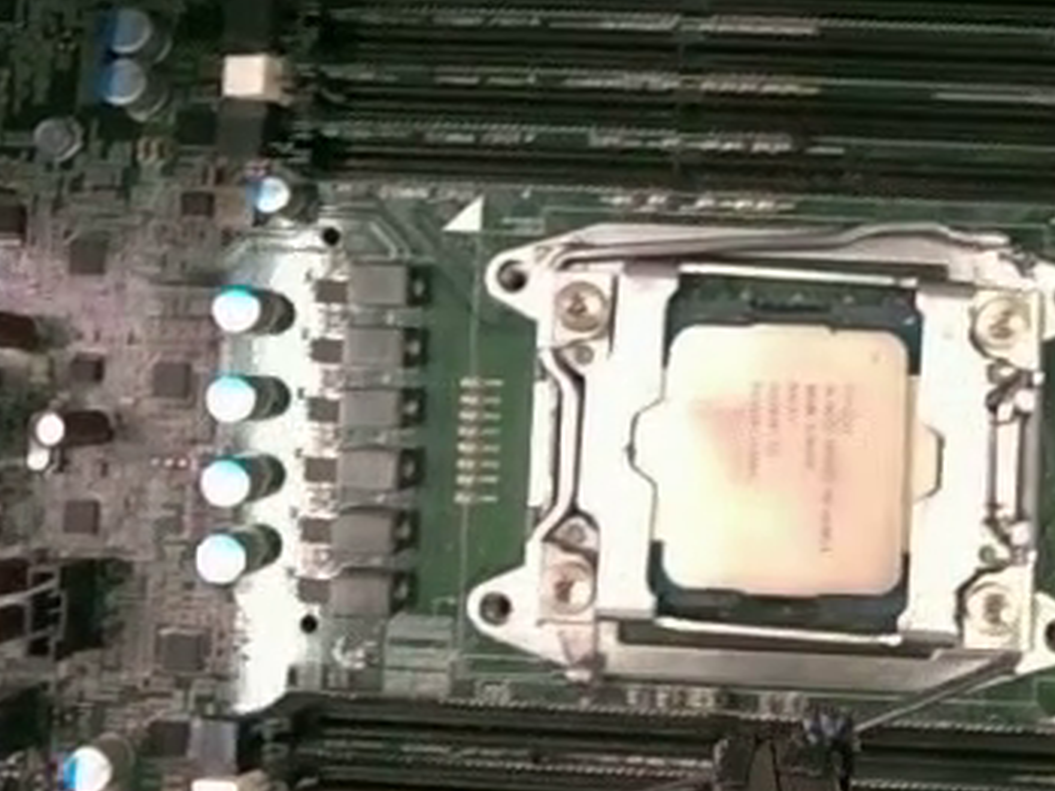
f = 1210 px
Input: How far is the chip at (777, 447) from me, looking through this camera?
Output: 7.7 inches
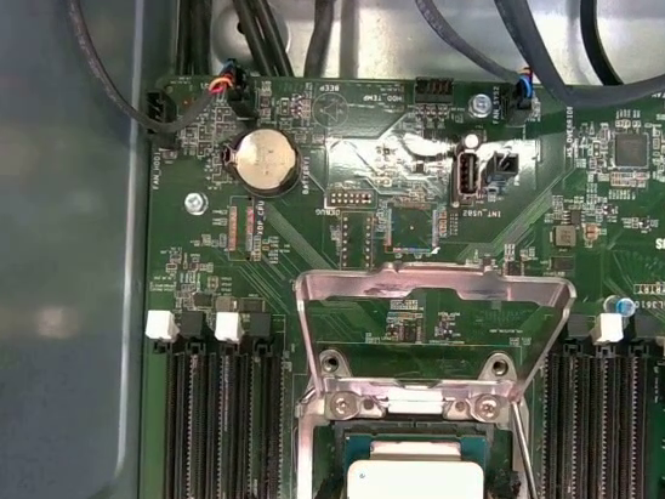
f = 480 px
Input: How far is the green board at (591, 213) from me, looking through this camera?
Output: 6.4 inches
